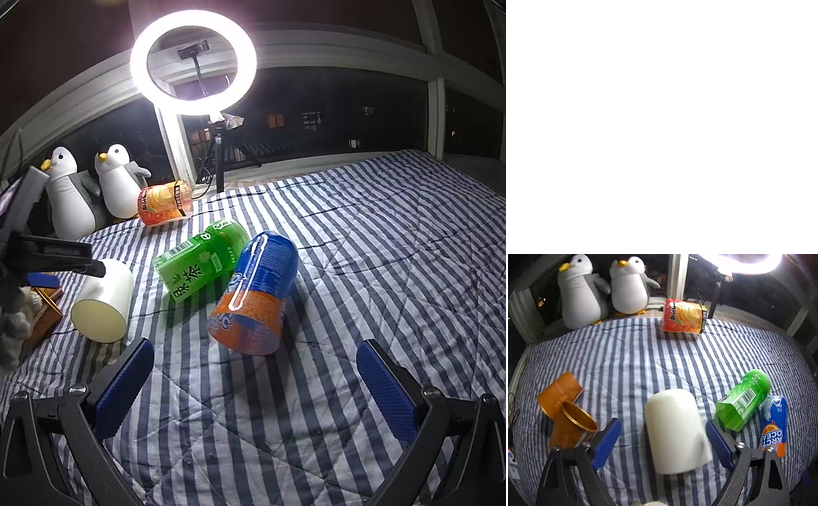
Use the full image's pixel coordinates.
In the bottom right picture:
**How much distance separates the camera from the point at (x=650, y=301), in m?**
Maybe 0.367 m.

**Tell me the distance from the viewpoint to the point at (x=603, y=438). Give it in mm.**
Approximately 78 mm.

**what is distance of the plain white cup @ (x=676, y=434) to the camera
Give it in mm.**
Roughly 115 mm from the viewpoint.

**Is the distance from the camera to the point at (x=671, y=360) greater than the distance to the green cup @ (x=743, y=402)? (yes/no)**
yes

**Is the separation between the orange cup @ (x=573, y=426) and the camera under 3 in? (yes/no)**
no

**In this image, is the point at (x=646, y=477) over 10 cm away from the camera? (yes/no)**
yes

